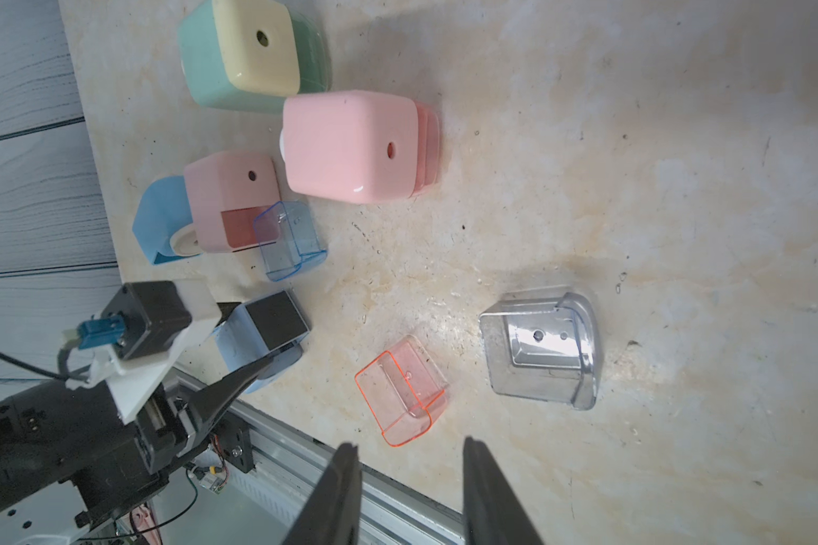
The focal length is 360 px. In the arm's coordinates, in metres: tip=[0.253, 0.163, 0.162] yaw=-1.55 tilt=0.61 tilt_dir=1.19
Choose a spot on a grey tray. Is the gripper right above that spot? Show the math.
Grey tray: at (543, 343)
Going straight down, the gripper lands at: (549, 285)
Gap right in the image ≈ 0.001 m
Gap up in the image ≈ -0.036 m
Image right, in the arm's axes = (cos(yaw), sin(yaw)) = (cos(-1.55), sin(-1.55)) = (0.021, -1.000)
Image up, in the arm's axes = (-sin(yaw), cos(yaw)) = (1.000, 0.021)
Move = gap right × image right + gap up × image up = 0.001 × (0.021, -1.000) + (-0.036) × (1.000, 0.021) = (-0.036, -0.002) m
Goal = tip + move = (0.253, 0.163) + (-0.036, -0.002) = (0.217, 0.161) m
Distance to move = √((-0.036)² + (-0.002)²) = 0.036 m
Lined up (within 0.02 m)? 0.036 ≥ 0.02, so no
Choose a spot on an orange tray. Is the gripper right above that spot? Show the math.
Orange tray: at (401, 387)
Going straight down, the gripper lands at: (549, 285)
Gap right in the image ≈ -0.109 m
Gap up in the image ≈ -0.107 m
Image right, in the arm's axes = (cos(yaw), sin(yaw)) = (cos(-1.55), sin(-1.55)) = (0.021, -1.000)
Image up, in the arm's axes = (-sin(yaw), cos(yaw)) = (1.000, 0.021)
Move = gap right × image right + gap up × image up = -0.109 × (0.021, -1.000) + (-0.107) × (1.000, 0.021) = (-0.109, 0.107) m
Goal = tip + move = (0.253, 0.163) + (-0.109, 0.107) = (0.144, 0.270) m
Distance to move = √((-0.109)² + 0.107²) = 0.153 m
Lined up (within 0.02 m)? 0.153 ≥ 0.02, so no
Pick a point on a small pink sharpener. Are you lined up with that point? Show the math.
Small pink sharpener: at (226, 201)
Going straight down, the gripper lands at: (549, 285)
Gap right in the image ≈ -0.243 m
Gap up in the image ≈ 0.036 m
Image right, in the arm's axes = (cos(yaw), sin(yaw)) = (cos(-1.55), sin(-1.55)) = (0.021, -1.000)
Image up, in the arm's axes = (-sin(yaw), cos(yaw)) = (1.000, 0.021)
Move = gap right × image right + gap up × image up = -0.243 × (0.021, -1.000) + 0.036 × (1.000, 0.021) = (0.031, 0.244) m
Goal = tip + move = (0.253, 0.163) + (0.031, 0.244) = (0.284, 0.407) m
Distance to move = √(0.031² + 0.244²) = 0.246 m
Lined up (within 0.02 m)? 0.246 ≥ 0.02, so no
